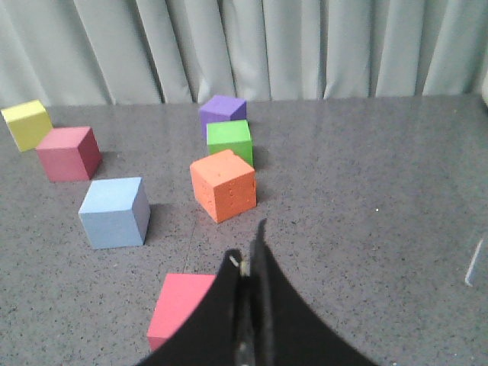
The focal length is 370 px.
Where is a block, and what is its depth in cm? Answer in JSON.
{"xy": [114, 213], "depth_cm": 41.8}
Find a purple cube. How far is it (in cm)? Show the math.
Pixel: (223, 108)
Opposite edges: (200, 121), (244, 100)
Size in pixels = sqrt((244 - 200)**2 + (121 - 100)**2) = 49 px
True size ~ 8.1 cm
Distance = focal length * true size / size in pixels = 370 * 8.1 / 49 = 61.2 cm
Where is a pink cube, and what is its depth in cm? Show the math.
Pixel: (69, 152)
Opposite edges: (67, 127), (70, 179)
Size in pixels = sqrt((70 - 67)**2 + (179 - 127)**2) = 52 px
True size ~ 8.0 cm
Distance = focal length * true size / size in pixels = 370 * 8.0 / 52 = 56.9 cm
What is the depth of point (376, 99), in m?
0.73
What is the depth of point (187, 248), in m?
0.44
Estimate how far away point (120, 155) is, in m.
0.62
